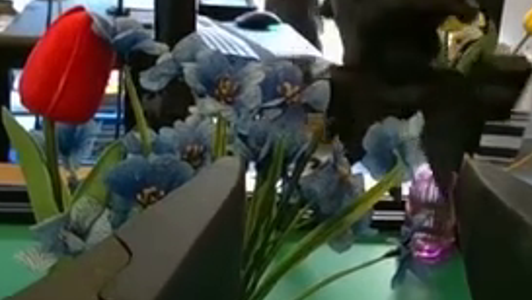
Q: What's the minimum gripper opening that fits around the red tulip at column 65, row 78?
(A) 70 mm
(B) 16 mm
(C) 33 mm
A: C
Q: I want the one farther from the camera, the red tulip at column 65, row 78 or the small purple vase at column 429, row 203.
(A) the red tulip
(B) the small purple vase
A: B
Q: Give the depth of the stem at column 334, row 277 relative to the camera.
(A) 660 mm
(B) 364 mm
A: A
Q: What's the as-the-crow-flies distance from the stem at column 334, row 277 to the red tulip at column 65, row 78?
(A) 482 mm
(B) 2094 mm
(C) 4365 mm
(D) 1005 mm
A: A
